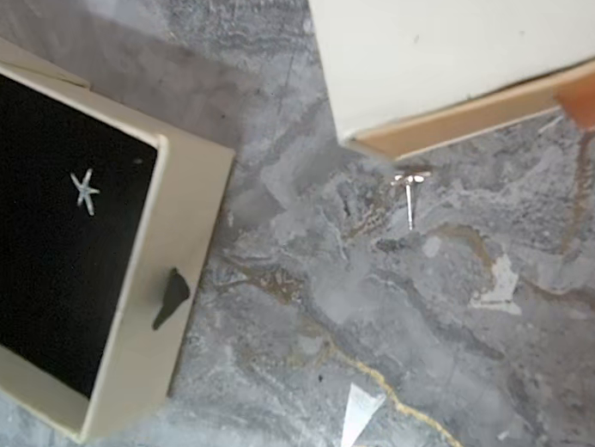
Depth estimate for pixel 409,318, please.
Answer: 5.7 inches or so.
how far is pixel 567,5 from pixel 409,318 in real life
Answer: Roughly 3.1 inches in a straight line.
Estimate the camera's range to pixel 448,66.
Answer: About 4.1 inches from the camera.
